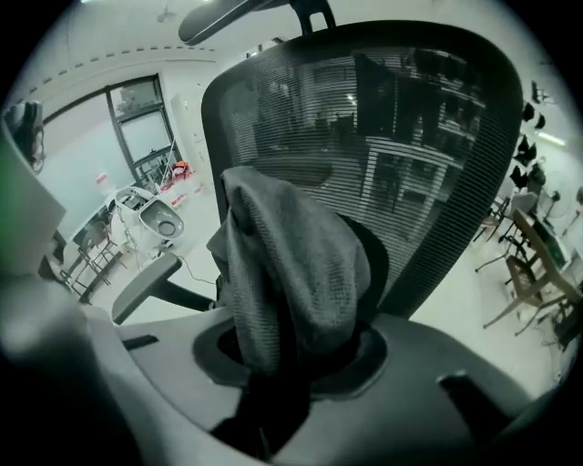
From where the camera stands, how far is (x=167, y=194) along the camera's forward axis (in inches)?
66.29

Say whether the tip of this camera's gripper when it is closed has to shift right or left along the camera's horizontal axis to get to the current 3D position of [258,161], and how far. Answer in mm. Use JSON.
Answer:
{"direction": "left", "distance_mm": 54}

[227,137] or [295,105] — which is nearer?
[295,105]

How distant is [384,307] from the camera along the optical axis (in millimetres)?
194

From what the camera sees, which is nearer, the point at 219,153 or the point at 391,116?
the point at 391,116

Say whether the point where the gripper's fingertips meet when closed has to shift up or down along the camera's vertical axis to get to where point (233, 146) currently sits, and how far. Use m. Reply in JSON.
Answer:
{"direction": "up", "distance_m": 0.228}

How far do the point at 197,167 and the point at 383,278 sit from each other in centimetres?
279.3

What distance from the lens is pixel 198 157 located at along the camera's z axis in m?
1.834

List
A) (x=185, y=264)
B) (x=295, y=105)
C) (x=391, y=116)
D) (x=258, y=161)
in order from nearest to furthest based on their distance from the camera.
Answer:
(x=391, y=116) → (x=295, y=105) → (x=258, y=161) → (x=185, y=264)

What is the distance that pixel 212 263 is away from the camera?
43.79 inches

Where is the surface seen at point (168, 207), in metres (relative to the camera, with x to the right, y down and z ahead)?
(-1.191, -0.222, 1.051)

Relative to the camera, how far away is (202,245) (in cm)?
129.1

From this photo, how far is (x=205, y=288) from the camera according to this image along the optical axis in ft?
3.074

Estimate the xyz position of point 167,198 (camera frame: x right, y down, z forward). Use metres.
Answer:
(-1.956, -0.504, 1.693)

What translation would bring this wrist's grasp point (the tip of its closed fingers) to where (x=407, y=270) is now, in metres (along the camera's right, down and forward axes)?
(0.169, 0.003, 0.051)

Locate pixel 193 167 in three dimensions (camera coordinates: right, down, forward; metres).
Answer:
(-1.773, -1.153, 2.040)

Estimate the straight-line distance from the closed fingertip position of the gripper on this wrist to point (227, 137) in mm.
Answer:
312

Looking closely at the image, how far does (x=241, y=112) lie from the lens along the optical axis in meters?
0.197

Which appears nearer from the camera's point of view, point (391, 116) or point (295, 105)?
point (391, 116)

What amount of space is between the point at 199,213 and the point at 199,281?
1.212 m

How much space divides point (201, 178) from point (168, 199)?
0.654 metres

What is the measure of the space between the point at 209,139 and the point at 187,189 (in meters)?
2.327

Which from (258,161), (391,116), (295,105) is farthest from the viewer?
(258,161)

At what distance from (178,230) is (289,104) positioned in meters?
1.447

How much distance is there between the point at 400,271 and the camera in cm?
16.6

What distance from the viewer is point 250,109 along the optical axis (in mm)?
186

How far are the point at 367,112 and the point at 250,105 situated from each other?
189 millimetres
